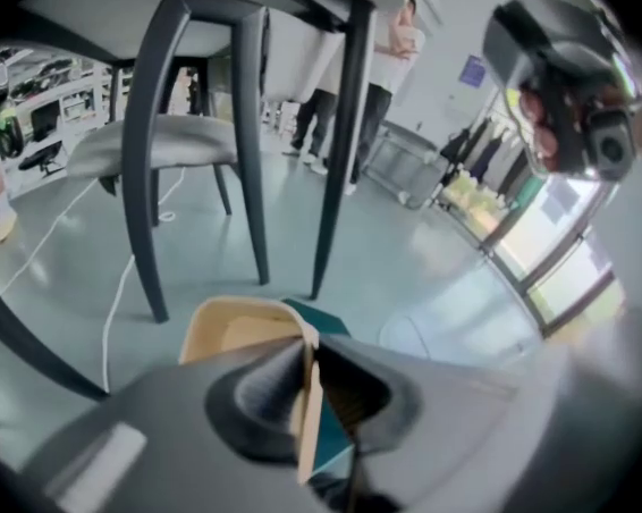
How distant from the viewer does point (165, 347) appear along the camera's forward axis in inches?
12.14

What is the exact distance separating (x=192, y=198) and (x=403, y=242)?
1324mm

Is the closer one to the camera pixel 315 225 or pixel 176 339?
pixel 176 339

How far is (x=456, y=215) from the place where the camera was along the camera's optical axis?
80.62 inches

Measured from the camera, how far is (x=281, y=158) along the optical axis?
1626mm

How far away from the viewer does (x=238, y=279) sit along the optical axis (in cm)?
53.1

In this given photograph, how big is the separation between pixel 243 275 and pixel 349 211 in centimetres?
87.0

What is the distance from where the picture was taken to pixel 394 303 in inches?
27.59

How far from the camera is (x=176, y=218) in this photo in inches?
23.82

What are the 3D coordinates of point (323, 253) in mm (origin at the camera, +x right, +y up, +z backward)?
(7, 7, -430)

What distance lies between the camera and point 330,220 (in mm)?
362

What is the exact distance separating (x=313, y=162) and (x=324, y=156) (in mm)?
133

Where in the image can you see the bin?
(235, 330)

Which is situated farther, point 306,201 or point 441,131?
point 441,131

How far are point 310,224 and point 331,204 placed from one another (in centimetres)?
57.4

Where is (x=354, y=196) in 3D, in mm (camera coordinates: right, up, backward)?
(291, 509, -1413)

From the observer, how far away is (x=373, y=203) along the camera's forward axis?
145.7 centimetres

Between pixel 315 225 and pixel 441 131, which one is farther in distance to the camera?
pixel 441 131
